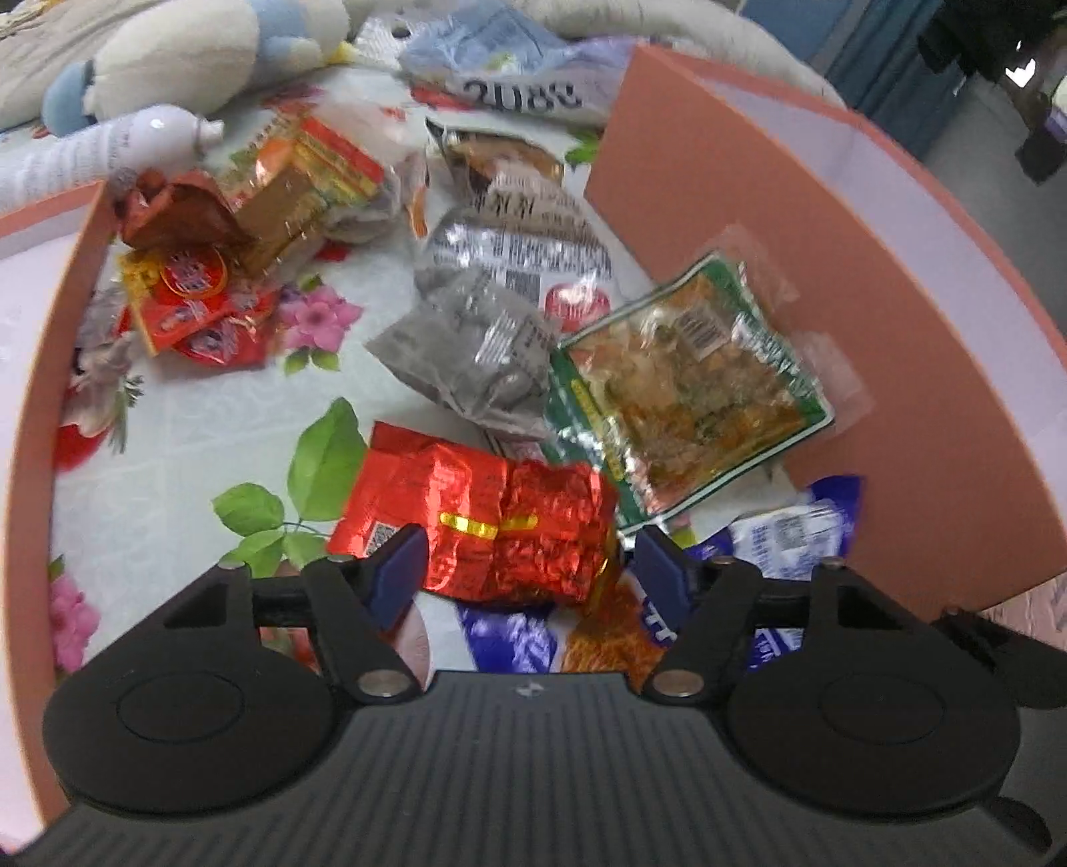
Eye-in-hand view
If the image were flipped vertically, which would be further left, the crinkled silver-grey snack packet near x=472, y=347 or the plush toy near x=235, y=59?
the plush toy

Which of the two gets the smaller horizontal pixel coordinate, the crinkled silver-grey snack packet near x=472, y=347 or the plush toy near x=235, y=59?
the plush toy

If the robot must leave behind whichever item appears nearer the bottom of the photo, which of the plush toy near x=235, y=59 or the crinkled silver-grey snack packet near x=472, y=347 does it take?
the plush toy

